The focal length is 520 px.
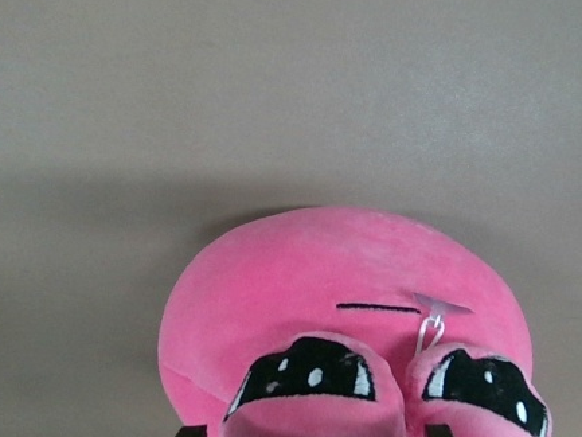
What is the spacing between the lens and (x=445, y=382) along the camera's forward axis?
6.70 inches

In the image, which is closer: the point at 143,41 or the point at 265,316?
the point at 265,316

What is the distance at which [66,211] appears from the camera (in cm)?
33.6

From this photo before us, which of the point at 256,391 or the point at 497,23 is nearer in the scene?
the point at 256,391

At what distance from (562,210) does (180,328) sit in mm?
239

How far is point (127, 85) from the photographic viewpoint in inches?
12.75

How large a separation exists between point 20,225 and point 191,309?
15.9cm

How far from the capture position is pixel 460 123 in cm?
31.1

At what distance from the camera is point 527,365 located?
0.247 m

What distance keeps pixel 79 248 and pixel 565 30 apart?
0.324m

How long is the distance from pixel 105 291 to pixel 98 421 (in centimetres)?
9.1

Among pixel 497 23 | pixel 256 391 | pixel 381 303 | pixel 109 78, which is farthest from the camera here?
pixel 109 78

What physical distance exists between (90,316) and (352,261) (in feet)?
0.654

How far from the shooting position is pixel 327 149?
319 mm

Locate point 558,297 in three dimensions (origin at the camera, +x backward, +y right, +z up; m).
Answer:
(-0.319, 0.174, -0.051)

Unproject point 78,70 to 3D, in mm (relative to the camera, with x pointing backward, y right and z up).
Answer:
(-325, -123, 86)

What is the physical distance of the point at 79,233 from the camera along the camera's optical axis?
337 millimetres

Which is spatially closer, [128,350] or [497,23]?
[497,23]

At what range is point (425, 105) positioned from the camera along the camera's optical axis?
31.2 cm

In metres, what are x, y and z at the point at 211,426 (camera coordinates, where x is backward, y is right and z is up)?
(-0.225, -0.034, -0.091)

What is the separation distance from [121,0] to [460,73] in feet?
0.659

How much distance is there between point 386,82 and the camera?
31.2 cm

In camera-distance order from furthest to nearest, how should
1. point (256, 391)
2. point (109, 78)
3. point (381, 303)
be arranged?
point (109, 78) > point (381, 303) > point (256, 391)
